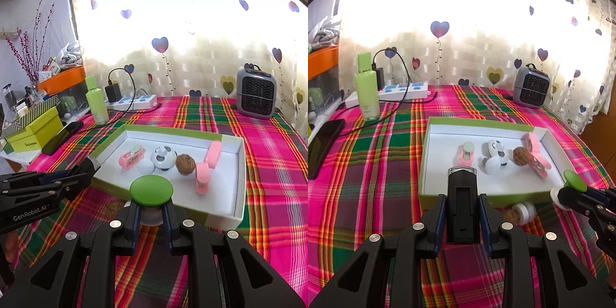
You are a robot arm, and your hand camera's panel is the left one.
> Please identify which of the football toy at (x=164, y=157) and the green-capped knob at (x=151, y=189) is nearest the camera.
green-capped knob
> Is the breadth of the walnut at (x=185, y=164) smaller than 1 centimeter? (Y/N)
N
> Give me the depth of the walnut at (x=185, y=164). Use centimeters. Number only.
20.3
